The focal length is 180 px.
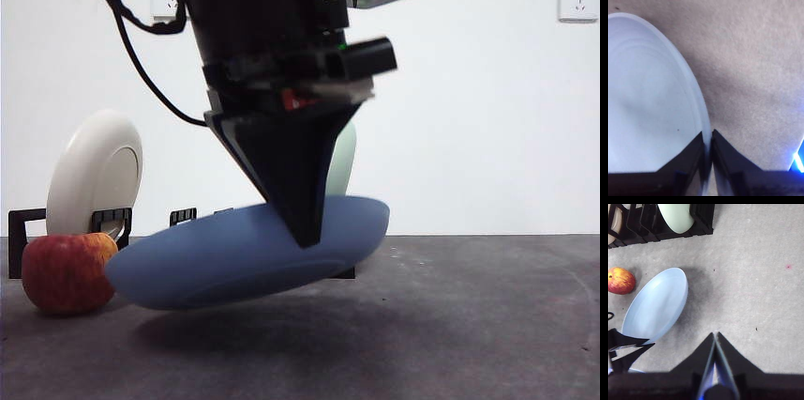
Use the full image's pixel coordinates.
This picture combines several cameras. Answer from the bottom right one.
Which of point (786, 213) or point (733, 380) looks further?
point (786, 213)

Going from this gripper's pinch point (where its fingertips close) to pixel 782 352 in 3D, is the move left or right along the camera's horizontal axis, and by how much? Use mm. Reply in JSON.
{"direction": "right", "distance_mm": 129}

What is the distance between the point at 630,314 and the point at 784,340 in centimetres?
33.4

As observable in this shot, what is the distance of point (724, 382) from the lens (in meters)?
0.093

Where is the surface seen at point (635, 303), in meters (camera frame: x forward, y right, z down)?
(0.448, -0.167, 0.004)

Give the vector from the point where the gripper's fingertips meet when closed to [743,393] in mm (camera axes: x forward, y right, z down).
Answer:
(-75, 5, 4)

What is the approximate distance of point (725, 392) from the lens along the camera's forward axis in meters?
0.071

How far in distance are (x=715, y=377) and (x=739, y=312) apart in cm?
14.1

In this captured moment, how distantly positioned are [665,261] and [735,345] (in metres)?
0.293

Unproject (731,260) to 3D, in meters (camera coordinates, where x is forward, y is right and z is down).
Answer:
(0.406, 0.056, -0.092)

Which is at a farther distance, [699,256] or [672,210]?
[699,256]

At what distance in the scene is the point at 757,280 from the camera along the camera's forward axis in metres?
0.368

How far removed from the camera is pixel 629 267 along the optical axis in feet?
1.870

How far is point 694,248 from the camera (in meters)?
0.463

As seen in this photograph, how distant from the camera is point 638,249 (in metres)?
0.567

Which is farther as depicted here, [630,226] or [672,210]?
[630,226]

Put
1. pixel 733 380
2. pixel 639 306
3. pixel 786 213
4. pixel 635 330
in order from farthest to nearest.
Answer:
pixel 639 306 → pixel 635 330 → pixel 786 213 → pixel 733 380

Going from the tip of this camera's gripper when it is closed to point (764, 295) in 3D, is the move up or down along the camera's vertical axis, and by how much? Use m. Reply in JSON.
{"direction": "up", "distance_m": 0.038}

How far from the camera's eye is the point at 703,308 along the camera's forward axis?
1.371ft

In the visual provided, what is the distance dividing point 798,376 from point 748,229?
394mm

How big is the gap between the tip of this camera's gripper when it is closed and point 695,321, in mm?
290

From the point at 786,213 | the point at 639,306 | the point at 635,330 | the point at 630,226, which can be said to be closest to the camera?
the point at 786,213

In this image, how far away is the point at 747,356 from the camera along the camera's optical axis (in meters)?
0.349

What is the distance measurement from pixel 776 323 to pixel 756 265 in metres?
0.123

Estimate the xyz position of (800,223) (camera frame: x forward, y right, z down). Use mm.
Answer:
(347, 183, -153)

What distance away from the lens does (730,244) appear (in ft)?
1.361

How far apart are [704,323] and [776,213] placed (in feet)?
0.904
